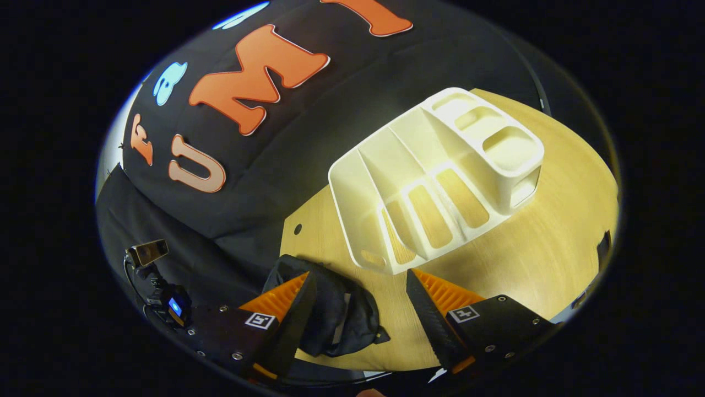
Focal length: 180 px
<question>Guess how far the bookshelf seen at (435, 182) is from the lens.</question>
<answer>The bookshelf seen at (435, 182) sits about 0.382m away.</answer>
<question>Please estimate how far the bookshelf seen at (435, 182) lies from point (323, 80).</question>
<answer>Around 0.416m.</answer>
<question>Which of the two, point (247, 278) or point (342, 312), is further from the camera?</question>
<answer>Point (247, 278) lies farther out.</answer>
